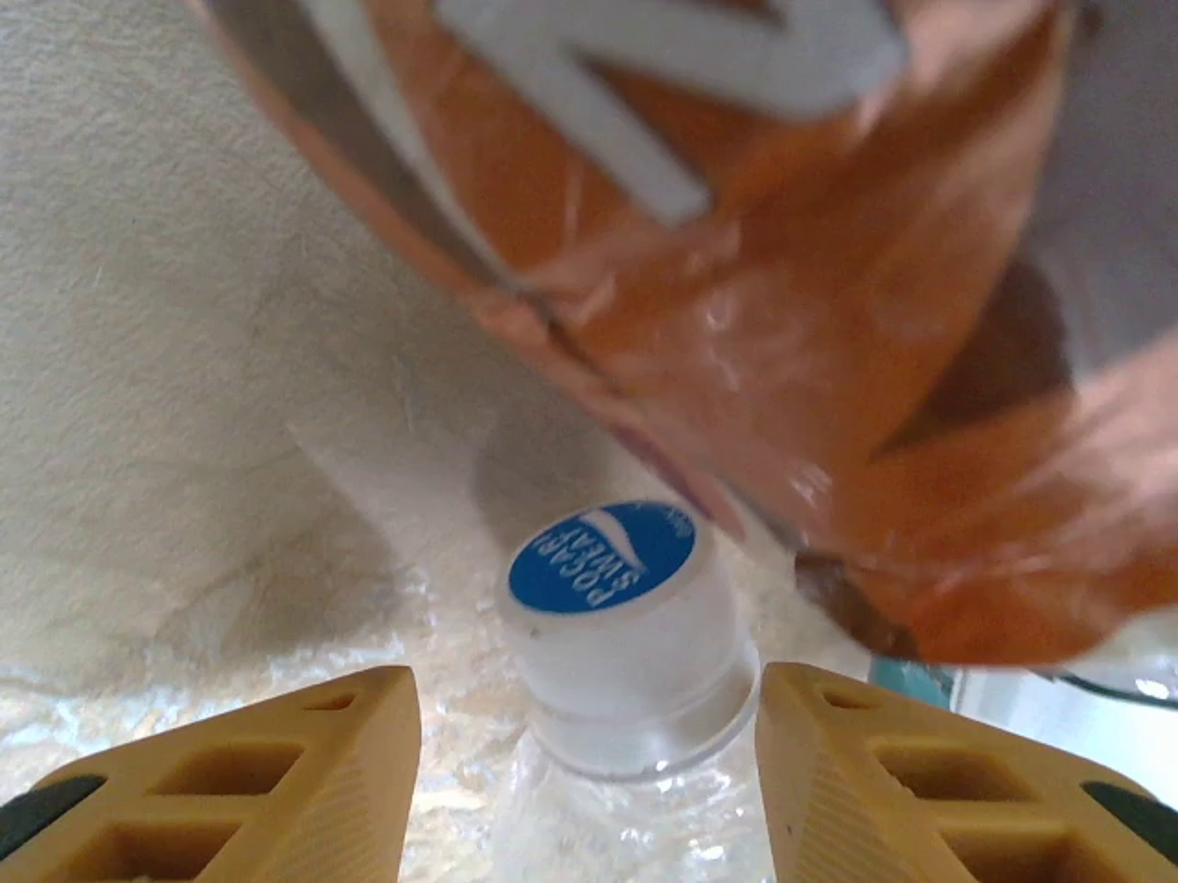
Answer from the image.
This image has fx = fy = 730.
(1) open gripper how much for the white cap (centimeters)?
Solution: 2.7 centimeters
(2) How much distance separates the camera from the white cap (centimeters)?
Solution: 8.0 centimeters
